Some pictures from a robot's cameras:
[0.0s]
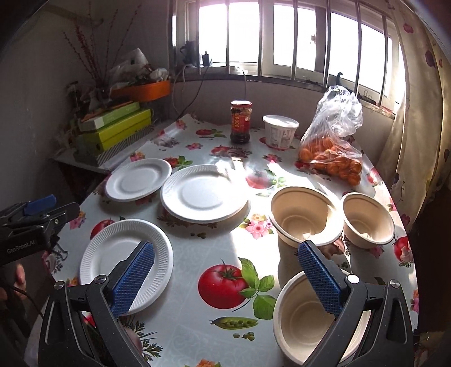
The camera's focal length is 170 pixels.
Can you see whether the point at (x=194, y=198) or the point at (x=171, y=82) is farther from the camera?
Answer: the point at (x=171, y=82)
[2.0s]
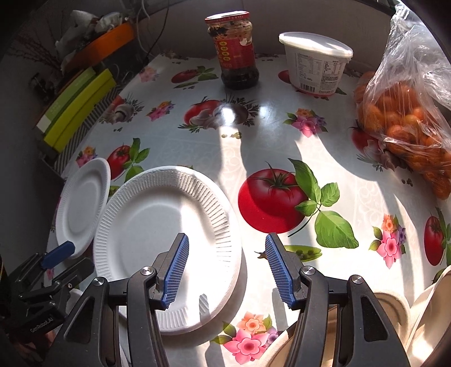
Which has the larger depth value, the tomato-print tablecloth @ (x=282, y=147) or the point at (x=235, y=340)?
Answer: the tomato-print tablecloth @ (x=282, y=147)
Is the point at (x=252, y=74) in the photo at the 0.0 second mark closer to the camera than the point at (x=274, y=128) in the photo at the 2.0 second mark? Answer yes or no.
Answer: no
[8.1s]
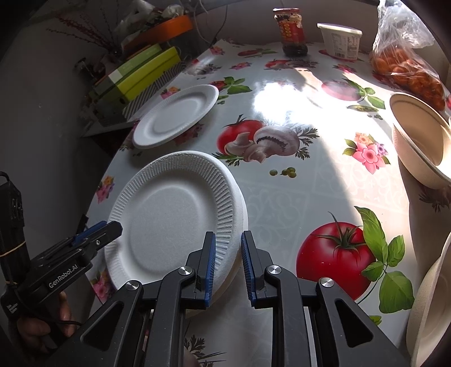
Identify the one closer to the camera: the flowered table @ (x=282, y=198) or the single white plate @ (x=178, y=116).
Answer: the flowered table
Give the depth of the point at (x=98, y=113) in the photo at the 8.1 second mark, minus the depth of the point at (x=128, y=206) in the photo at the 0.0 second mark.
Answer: 33cm
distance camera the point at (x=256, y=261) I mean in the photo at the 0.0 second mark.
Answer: roughly 24cm
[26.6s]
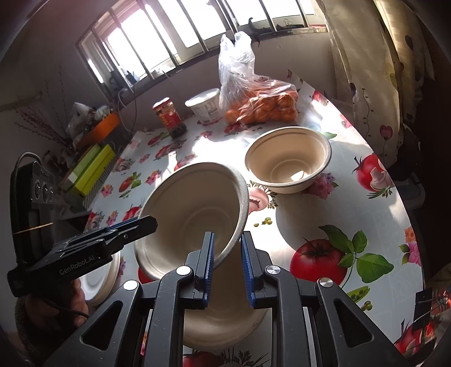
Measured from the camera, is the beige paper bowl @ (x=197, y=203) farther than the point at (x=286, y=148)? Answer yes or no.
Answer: no
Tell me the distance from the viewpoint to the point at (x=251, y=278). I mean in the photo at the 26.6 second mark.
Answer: roughly 7cm
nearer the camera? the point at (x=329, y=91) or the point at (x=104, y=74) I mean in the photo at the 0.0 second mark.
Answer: the point at (x=329, y=91)
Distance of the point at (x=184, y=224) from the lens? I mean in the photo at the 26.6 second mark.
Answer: roughly 20cm
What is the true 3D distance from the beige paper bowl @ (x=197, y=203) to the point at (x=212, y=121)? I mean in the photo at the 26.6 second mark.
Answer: roughly 40cm
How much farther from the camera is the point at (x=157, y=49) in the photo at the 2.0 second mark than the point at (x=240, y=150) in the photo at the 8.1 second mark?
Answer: 20cm
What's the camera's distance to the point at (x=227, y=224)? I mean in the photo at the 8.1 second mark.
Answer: roughly 13cm
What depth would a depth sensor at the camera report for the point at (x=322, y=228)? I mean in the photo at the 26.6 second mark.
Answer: roughly 19cm
